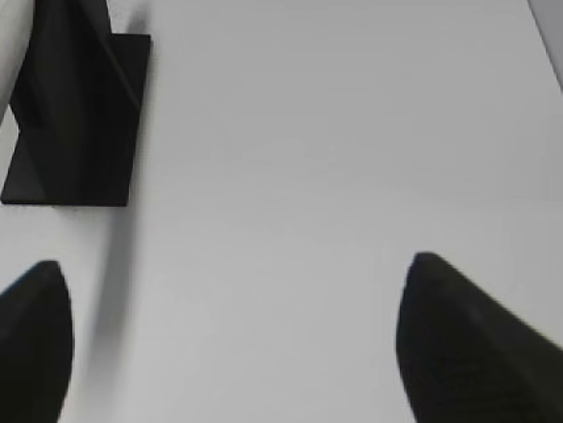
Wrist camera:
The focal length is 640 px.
the surface at (74, 34) to the surface at (83, 112) straight line: 5.0 centimeters
the surface at (266, 334) to the surface at (261, 409) straight line: 4.1 centimeters
the surface at (547, 370) to the surface at (353, 142) straight line: 37.0 centimeters
depth reading for the surface at (261, 409): 34.5 centimeters
depth separation the surface at (547, 370) to the surface at (170, 21): 42.1 centimeters
